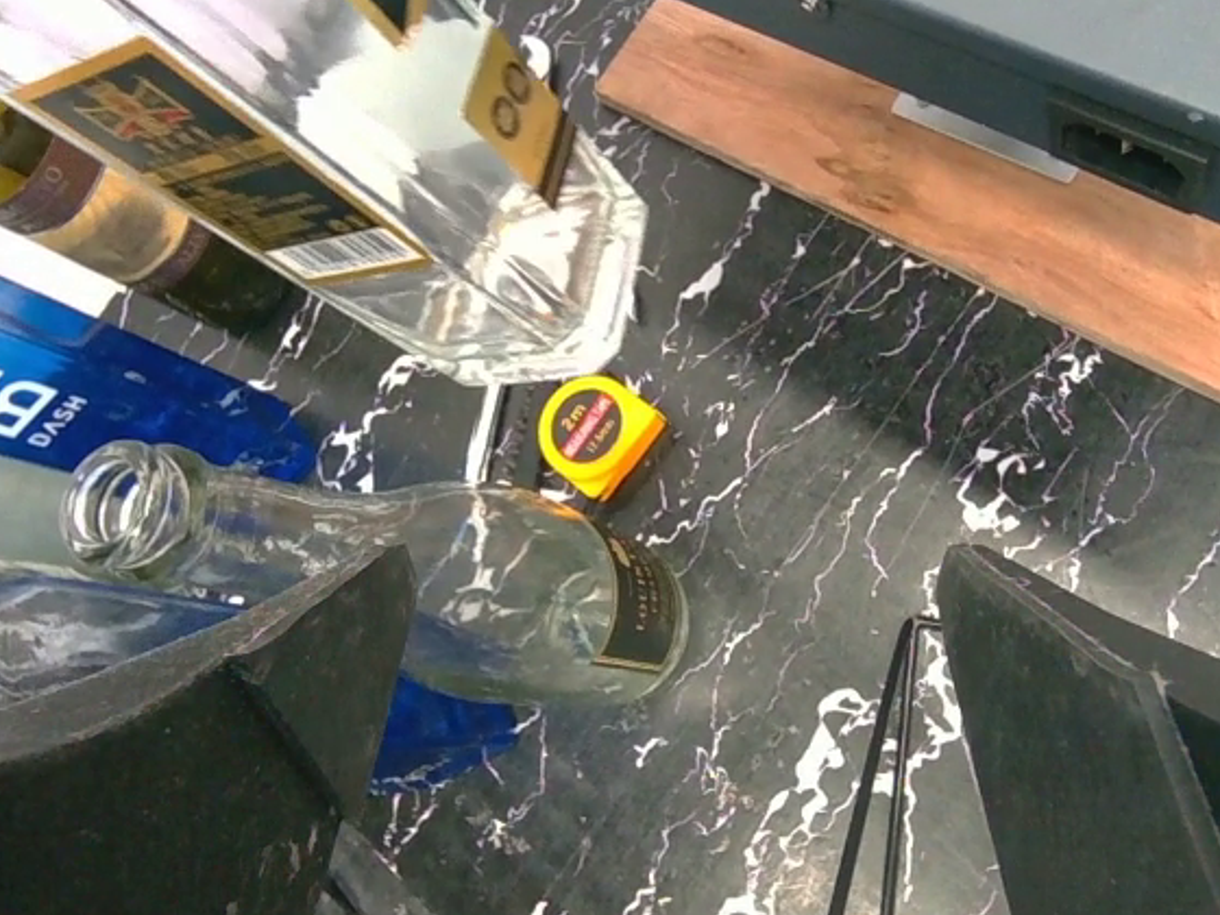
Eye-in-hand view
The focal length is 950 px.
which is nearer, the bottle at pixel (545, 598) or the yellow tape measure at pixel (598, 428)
The bottle.
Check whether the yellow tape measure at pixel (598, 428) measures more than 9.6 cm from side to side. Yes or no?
No.
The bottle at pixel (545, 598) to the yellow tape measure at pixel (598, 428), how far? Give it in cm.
16.7 cm.
